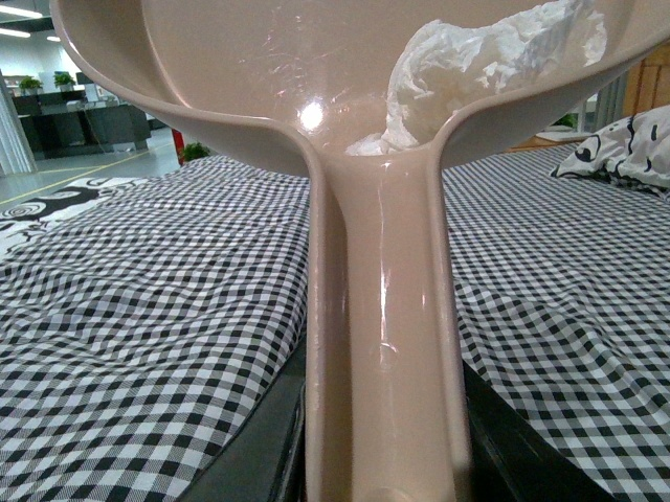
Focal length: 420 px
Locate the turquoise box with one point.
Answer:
I don't see the turquoise box anywhere in the frame.
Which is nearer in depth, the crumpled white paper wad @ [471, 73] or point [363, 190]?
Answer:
point [363, 190]
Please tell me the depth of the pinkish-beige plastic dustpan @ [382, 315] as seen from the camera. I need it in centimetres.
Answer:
8.6 centimetres
